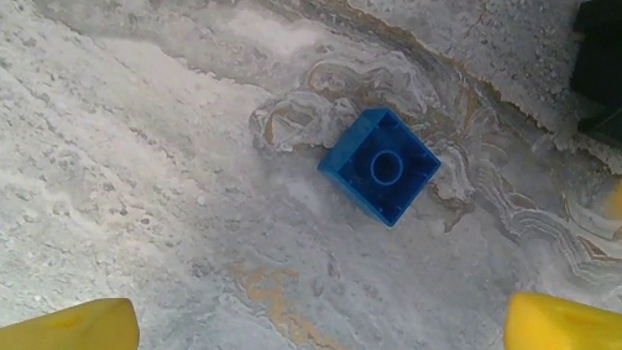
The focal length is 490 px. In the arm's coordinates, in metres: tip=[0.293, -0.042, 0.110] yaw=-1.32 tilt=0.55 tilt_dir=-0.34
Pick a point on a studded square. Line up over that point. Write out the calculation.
Studded square: pixel (380, 167)
Going straight down, the gripper lands at: (236, 233)
Offset right in the picture ≈ 0.052 m
Offset up in the picture ≈ 0.024 m
Picture right, in the arm's axes = (cos(yaw), sin(yaw)) = (cos(-1.32), sin(-1.32)) = (0.248, -0.969)
Picture up, in the arm's axes = (-sin(yaw), cos(yaw)) = (0.969, 0.248)
Move = offset right × picture right + offset up × picture up = 0.052 × (0.248, -0.969) + 0.024 × (0.969, 0.248) = (0.036, -0.044) m
Goal = tip + move = (0.293, -0.042) + (0.036, -0.044) = (0.329, -0.086) m
Distance to move = √(0.036² + (-0.044)²) = 0.057 m
Lined up already (within 0.02 m)? 0.057 ≥ 0.02, so no
